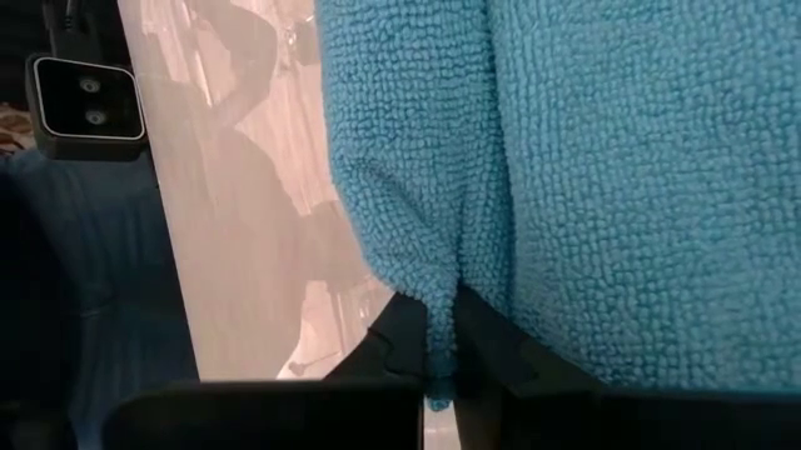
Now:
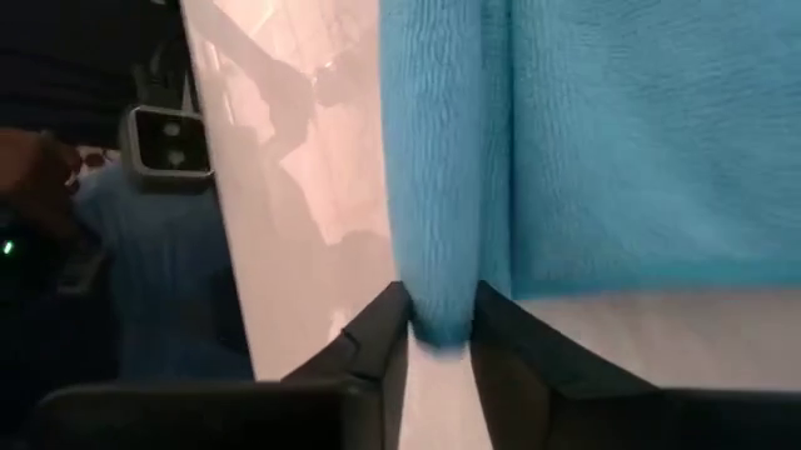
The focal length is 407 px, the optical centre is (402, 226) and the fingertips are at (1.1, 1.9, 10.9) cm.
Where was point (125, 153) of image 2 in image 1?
[34, 112]
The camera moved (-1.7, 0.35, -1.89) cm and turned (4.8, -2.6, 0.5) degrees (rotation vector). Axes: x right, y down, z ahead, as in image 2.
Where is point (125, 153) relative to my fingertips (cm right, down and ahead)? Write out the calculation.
Same point in image 1: (34, 112)
Lens distortion: small
With the camera's turn undone = (34, 112) rotated by (-4.8, 2.6, -0.5) degrees = (72, 155)
Disparity in x = 72 - 125 = -53 px
Pixels from centre = 72 - 402 = -330 px
Depth = (focal length * move right - pixels from centre * move ahead) / disparity = (407 * (-1.7) - (-330) * (-1.89)) / (-53) = (-691.9 - 623.7) / (-53) = -1315.6 / (-53) = 24.8 cm
Right of the camera ≈ -17.0 cm
Down from the camera ≈ -4.6 cm
Offset = (right, down, depth) - fingertips = (-17.0, -4.6, 24.8) - (1.1, 1.9, 10.9) = (-18.1, -6.5, 13.9) cm
Between the fingers? no
